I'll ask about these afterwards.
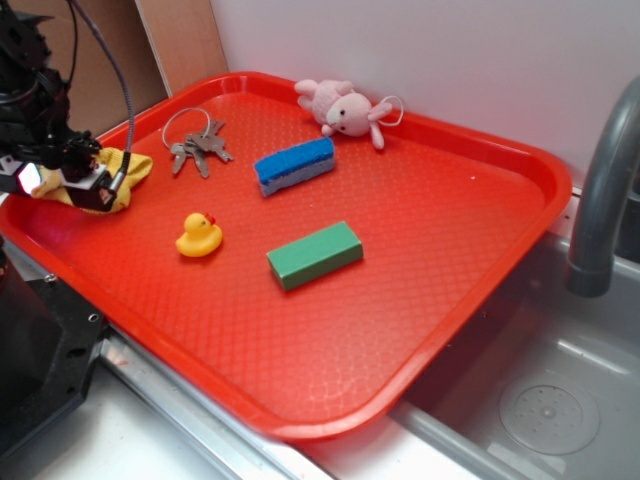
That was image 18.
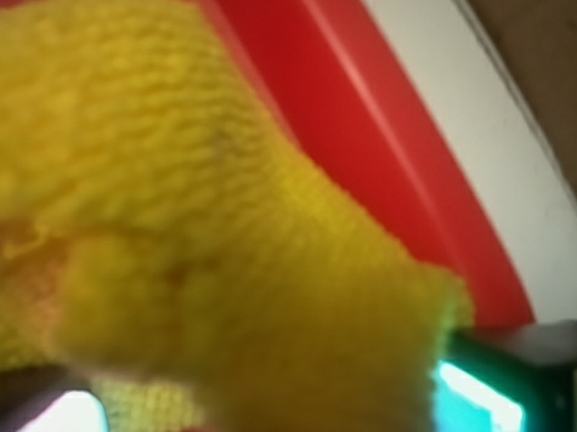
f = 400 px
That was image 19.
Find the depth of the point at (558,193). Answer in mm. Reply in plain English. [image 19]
99 mm, roughly.
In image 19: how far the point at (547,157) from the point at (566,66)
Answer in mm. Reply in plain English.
approx 21 mm
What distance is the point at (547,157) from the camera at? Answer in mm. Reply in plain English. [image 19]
I'd say 99 mm.
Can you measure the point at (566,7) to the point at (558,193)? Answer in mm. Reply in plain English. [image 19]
~42 mm
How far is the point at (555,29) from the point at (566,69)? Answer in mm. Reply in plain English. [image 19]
Roughly 9 mm in a straight line.
